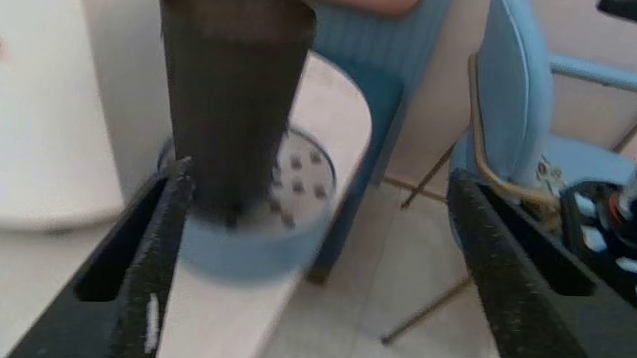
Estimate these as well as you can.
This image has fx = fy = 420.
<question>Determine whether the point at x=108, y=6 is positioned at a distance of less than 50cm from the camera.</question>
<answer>Yes.</answer>
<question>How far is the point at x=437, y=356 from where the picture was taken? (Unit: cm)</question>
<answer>The z-distance from the camera to the point at x=437, y=356 is 116.9cm.</answer>
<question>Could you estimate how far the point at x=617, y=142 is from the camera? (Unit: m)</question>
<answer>The point at x=617, y=142 appears at a camera distance of 1.242m.</answer>
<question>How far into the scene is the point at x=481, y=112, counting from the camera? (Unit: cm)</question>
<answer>The point at x=481, y=112 sits 86.3cm from the camera.</answer>
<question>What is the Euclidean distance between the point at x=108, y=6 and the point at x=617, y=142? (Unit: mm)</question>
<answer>From the point at x=108, y=6 to the point at x=617, y=142 it is 1389mm.</answer>
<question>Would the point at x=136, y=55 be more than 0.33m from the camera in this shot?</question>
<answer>No.</answer>
